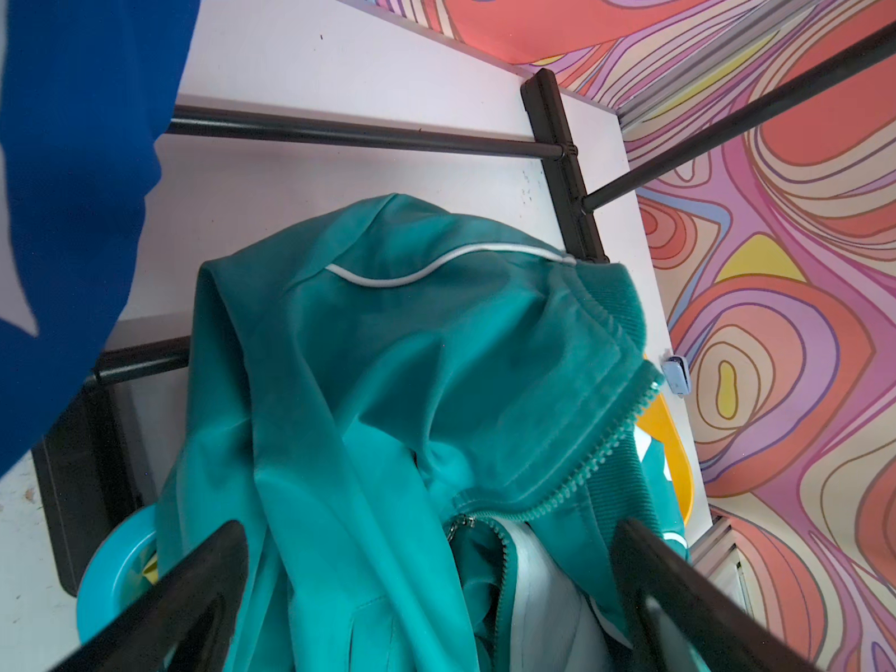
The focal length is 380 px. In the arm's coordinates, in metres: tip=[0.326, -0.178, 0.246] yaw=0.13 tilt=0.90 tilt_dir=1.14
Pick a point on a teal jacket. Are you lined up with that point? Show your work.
Teal jacket: pixel (421, 381)
Going straight down, the gripper lands at: (345, 510)
Offset right in the picture ≈ 0.024 m
Offset up in the picture ≈ 0.045 m
Picture right, in the arm's axes = (cos(yaw), sin(yaw)) = (cos(0.13), sin(0.13)) = (0.992, 0.130)
Picture up, in the arm's axes = (-sin(yaw), cos(yaw)) = (-0.130, 0.992)
Move = offset right · picture right + offset up · picture up = 0.024 · (0.992, 0.130) + 0.045 · (-0.130, 0.992) = (0.018, 0.048) m
Target = tip + move = (0.326, -0.178) + (0.018, 0.048) = (0.344, -0.130) m
Distance to move = √(0.018² + 0.048²) = 0.051 m
Lined up (within 0.02 m)? 0.051 ≥ 0.02, so no
